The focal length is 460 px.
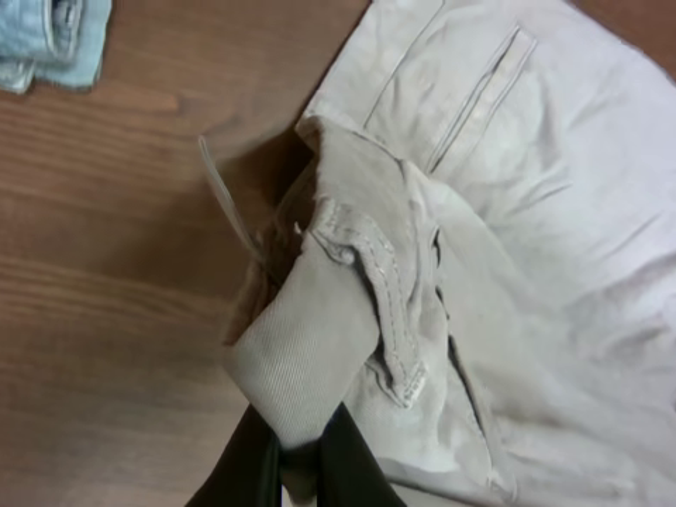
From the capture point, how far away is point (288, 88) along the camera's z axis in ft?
1.007

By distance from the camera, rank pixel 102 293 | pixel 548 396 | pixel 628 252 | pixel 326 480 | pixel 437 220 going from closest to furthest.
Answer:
pixel 326 480 < pixel 102 293 < pixel 437 220 < pixel 548 396 < pixel 628 252

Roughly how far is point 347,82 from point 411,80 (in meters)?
0.046

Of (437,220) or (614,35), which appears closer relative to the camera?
(437,220)

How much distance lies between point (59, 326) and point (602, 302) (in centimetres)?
38.9

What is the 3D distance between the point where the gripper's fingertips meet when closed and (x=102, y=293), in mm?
235

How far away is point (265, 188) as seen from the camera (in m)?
0.305

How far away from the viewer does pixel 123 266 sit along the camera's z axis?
284mm

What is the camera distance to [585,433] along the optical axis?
1.152 feet

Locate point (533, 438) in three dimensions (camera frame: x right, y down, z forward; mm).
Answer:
(138, 132, 332)

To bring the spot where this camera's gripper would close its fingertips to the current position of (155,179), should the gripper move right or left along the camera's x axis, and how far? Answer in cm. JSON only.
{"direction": "left", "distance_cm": 11.0}

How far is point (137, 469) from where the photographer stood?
291mm

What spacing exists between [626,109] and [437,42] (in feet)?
0.524

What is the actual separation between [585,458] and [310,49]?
35.4 centimetres

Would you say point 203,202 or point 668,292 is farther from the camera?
point 668,292

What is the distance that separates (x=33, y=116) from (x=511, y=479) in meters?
0.394

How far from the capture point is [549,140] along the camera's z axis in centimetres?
34.7

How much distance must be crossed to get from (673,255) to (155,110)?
40.7 centimetres

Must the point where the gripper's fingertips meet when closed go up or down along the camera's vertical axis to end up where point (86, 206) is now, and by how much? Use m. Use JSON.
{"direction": "up", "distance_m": 0.064}

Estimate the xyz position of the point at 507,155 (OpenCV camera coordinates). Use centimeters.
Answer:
(12.1, -7.0, 33.7)

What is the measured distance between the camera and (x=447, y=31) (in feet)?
1.083

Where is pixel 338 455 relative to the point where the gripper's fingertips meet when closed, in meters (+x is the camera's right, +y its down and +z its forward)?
(0.007, -0.004, -0.027)

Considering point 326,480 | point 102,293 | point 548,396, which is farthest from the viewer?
point 548,396

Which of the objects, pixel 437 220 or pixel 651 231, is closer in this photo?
pixel 437 220

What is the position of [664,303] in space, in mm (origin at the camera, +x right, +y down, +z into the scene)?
(259, 40, 379)

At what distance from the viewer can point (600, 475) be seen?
13.74 inches

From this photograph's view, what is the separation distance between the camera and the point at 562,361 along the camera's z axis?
0.354 meters
